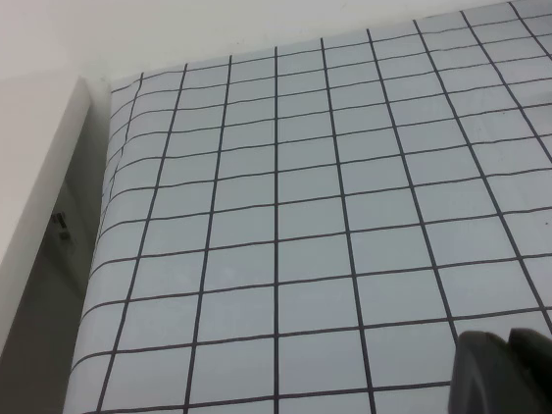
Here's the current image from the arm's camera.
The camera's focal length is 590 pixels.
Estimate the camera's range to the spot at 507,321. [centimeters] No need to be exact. 32 cm
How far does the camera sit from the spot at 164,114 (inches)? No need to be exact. 23 in
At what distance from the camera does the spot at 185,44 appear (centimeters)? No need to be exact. 64 cm
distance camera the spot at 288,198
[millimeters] 435 mm
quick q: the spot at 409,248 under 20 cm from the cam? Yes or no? no
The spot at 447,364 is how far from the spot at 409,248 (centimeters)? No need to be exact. 9 cm
